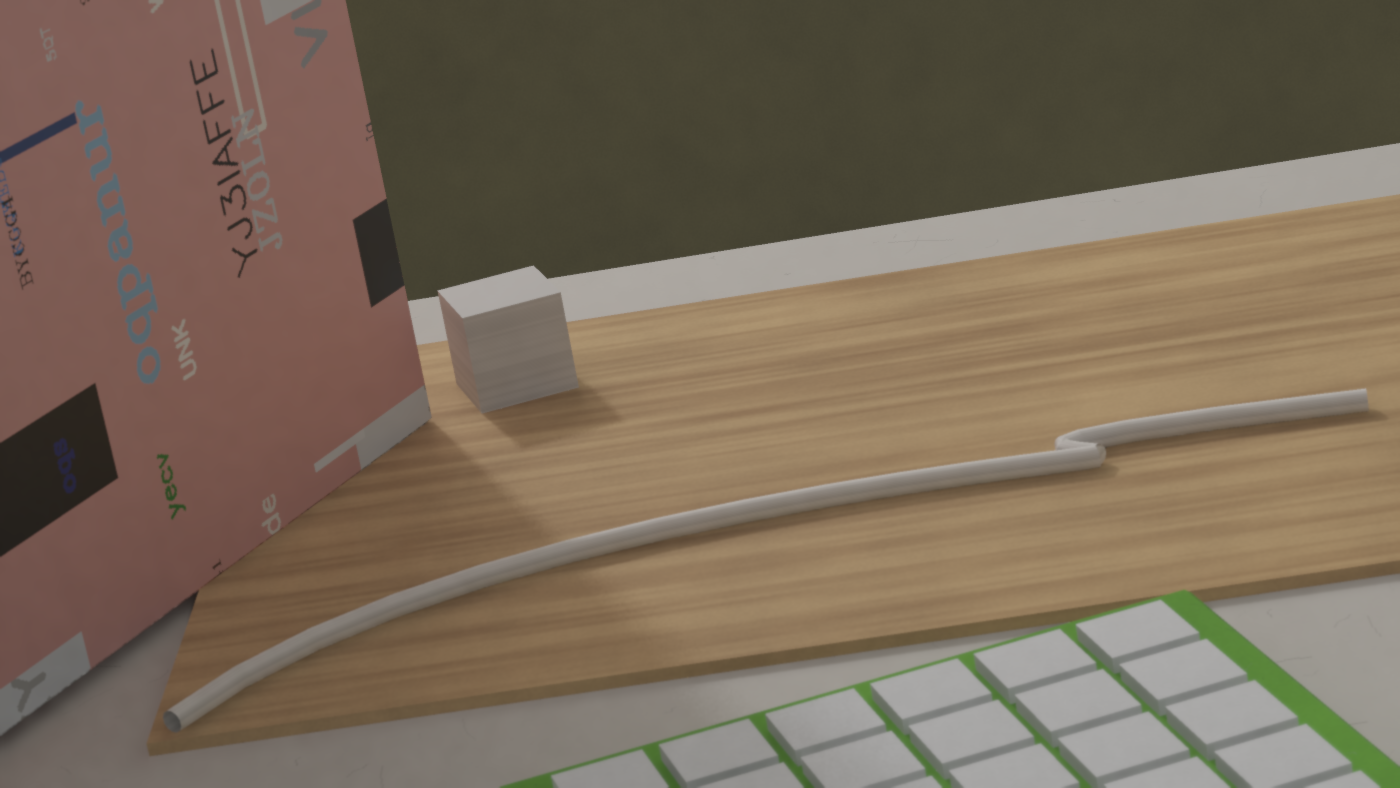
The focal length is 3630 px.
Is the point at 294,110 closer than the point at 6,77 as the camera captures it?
No

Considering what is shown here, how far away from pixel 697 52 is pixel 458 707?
59.2 cm

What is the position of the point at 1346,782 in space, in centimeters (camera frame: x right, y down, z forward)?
(9.9, 6.0, 55.7)

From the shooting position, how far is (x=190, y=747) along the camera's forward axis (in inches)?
26.71

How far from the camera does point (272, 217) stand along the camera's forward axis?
0.760m

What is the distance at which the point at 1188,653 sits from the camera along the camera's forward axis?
608 millimetres

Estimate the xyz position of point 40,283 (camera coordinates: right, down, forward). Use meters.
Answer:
(-0.127, -0.021, 0.697)

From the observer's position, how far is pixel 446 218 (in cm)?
125.9

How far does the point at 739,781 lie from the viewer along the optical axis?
592 mm

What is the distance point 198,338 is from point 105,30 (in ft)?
0.223

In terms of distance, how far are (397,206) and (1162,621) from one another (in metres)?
0.671

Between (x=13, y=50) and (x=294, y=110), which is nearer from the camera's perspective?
(x=13, y=50)

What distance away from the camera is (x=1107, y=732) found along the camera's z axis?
0.586 metres

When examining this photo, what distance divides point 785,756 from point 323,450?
0.204 metres

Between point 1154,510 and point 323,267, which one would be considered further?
point 323,267

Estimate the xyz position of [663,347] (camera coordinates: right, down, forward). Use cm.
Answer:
(-0.8, -1.1, 83.4)

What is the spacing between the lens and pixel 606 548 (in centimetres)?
72.4

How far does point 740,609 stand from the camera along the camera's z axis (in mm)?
690

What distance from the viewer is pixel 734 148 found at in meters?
1.251

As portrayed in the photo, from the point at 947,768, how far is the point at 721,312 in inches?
10.91

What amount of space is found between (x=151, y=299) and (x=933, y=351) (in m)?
0.179
